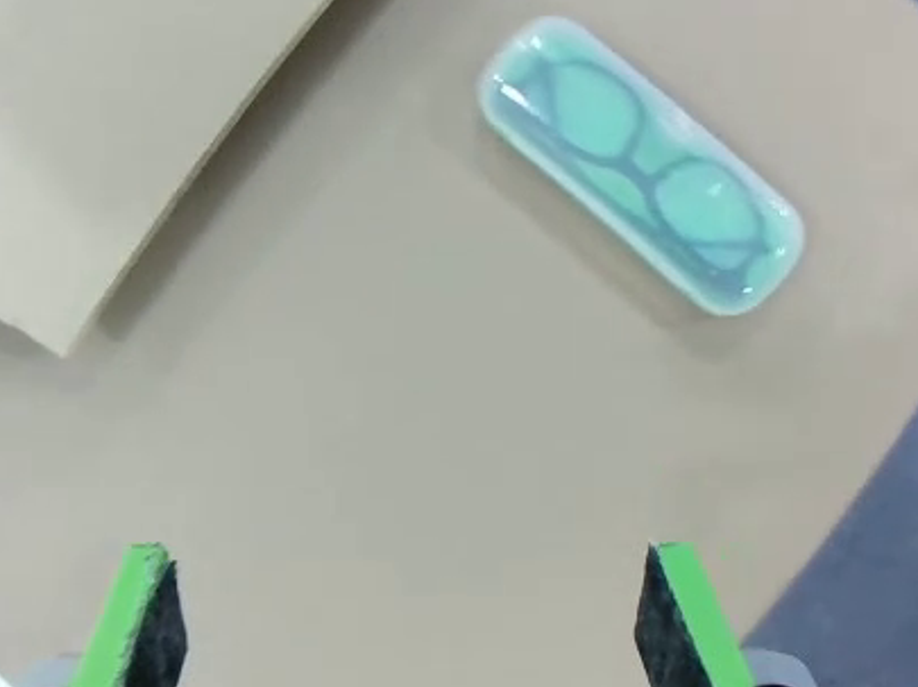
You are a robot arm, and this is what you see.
**Question:** Estimate the actual length of the mint green case. Measure in mm. Number only.
**Answer:** 162

**Question:** For this image, determine the depth of the mint green case. Measure in mm. Number only.
**Answer:** 350

